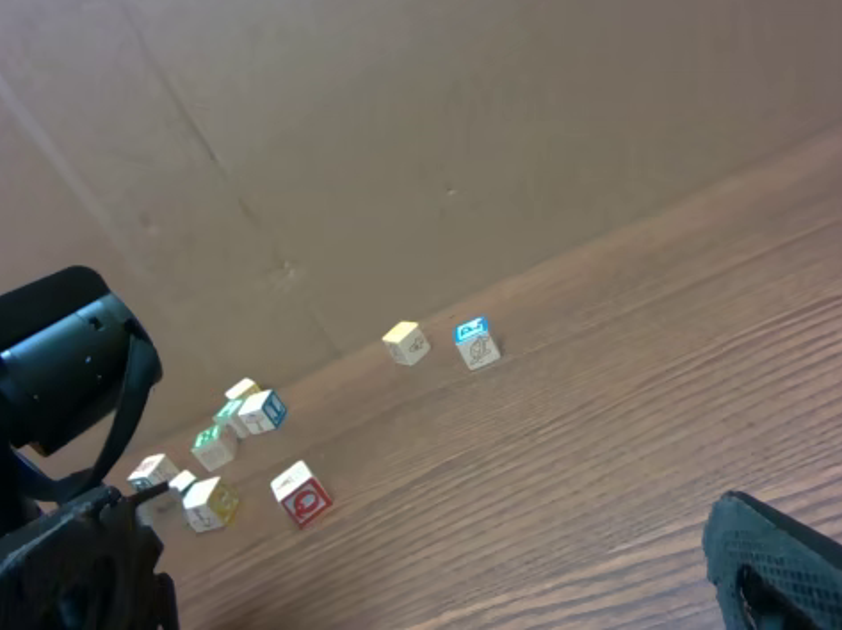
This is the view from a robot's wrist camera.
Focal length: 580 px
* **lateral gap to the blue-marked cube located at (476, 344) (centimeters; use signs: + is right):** 3.4
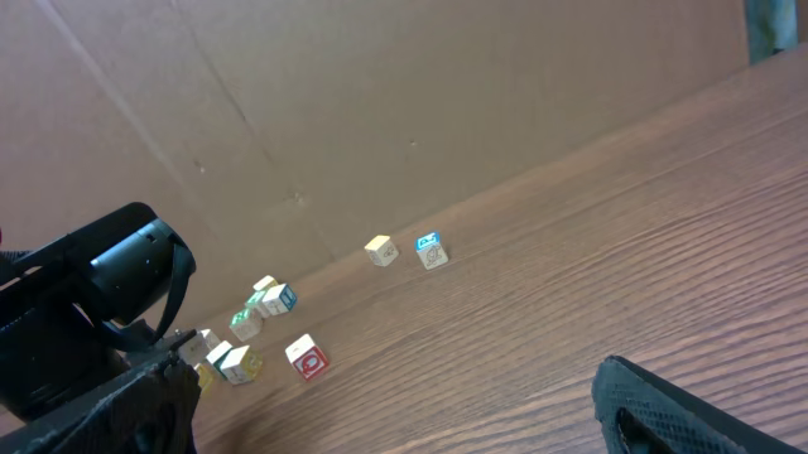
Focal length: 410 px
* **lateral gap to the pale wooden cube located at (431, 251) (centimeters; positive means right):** 3.4
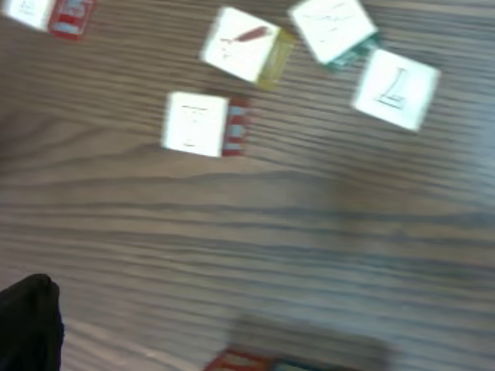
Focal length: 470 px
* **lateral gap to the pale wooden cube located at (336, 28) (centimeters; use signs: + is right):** 1.3
